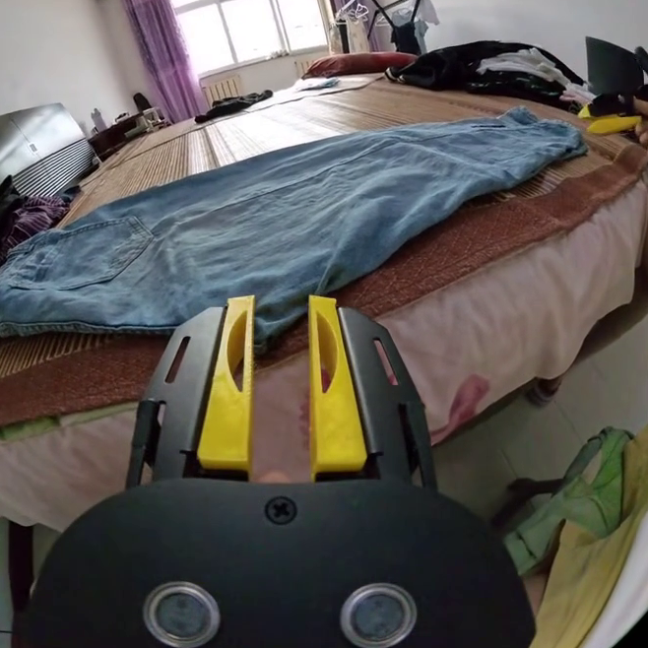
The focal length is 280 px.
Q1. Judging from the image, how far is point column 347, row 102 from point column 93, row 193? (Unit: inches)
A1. 47.7in

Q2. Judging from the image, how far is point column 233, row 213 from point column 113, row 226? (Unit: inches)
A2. 11.7in

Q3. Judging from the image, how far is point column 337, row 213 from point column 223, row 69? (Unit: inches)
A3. 225.7in

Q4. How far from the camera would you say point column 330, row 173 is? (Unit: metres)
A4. 0.445m

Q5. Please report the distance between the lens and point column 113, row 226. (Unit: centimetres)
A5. 45.4cm

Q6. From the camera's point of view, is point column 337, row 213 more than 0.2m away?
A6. Yes

